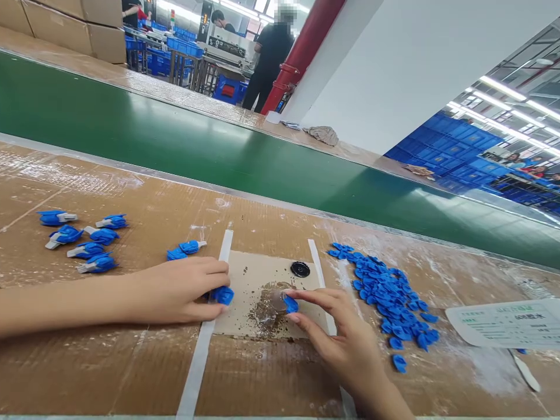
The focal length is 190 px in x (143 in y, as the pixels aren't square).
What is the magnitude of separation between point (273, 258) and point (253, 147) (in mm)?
1970

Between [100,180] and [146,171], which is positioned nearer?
[100,180]

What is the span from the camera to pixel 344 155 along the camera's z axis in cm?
113.1

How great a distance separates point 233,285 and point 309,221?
0.267 meters

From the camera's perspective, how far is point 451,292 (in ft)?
1.636

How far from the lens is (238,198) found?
413 millimetres

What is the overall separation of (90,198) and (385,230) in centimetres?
69.7

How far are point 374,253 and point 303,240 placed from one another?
7.51 inches

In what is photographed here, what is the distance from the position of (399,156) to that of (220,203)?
2095 mm

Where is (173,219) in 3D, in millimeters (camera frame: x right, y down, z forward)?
(-185, 22, 294)

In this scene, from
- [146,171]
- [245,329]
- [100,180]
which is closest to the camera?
[245,329]

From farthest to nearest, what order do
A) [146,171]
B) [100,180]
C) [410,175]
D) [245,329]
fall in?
1. [410,175]
2. [146,171]
3. [100,180]
4. [245,329]

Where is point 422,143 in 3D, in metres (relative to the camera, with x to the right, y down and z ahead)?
(1.122, -0.716, 1.814)

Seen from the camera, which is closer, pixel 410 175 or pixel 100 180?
pixel 100 180

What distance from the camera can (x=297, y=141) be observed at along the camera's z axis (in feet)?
3.137

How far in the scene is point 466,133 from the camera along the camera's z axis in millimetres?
1672

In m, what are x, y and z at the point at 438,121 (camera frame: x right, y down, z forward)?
(1.225, -0.927, 1.809)

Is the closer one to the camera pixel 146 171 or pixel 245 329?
pixel 245 329

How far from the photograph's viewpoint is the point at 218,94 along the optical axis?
8.421 feet

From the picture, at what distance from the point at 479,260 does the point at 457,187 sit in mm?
1833

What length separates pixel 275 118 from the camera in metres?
1.113

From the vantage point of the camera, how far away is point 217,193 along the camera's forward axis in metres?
0.395

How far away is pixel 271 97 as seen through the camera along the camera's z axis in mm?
1626
